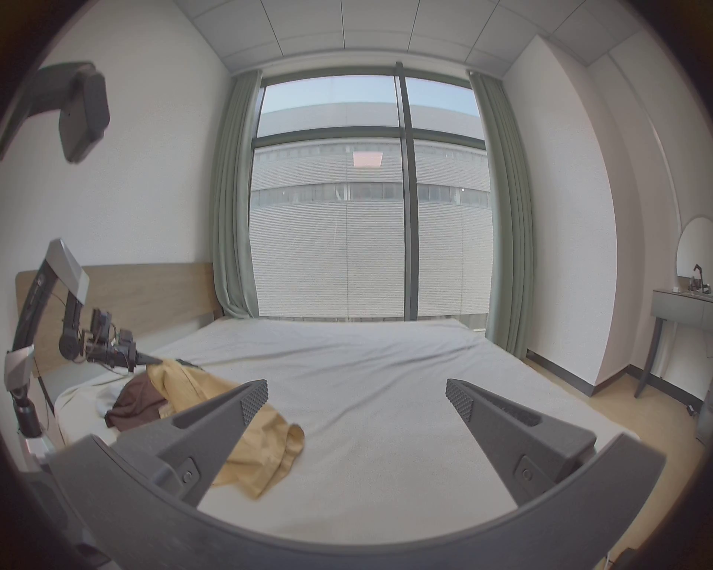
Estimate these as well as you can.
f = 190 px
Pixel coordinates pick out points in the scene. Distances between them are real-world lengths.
The estimated distance from pixel (461, 172) to pixel (191, 295) is 2.38 m.
Pixel (191, 295) appears at a camera distance of 1.12 m.
The Euclidean distance from pixel (405, 190) to pixel (405, 459) measures 1.66 m.
In camera coordinates, pixel (440, 329) has a depth of 1.22 m.
The distance from the camera to pixel (405, 459) is 0.34 m.
